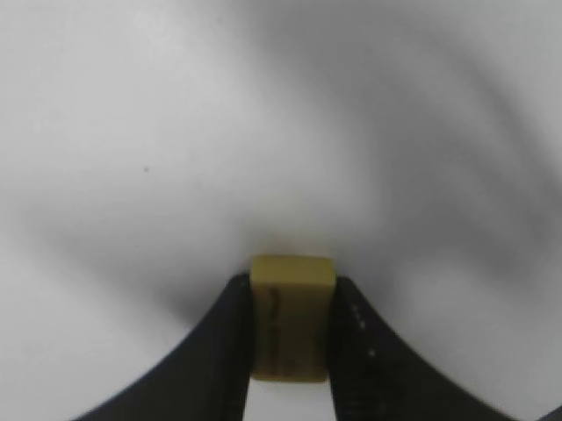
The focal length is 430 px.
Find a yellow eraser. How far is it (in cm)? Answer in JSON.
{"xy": [291, 316], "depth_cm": 10.9}
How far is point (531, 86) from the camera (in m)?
0.096
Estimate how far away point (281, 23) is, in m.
0.091
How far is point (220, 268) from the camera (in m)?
0.115
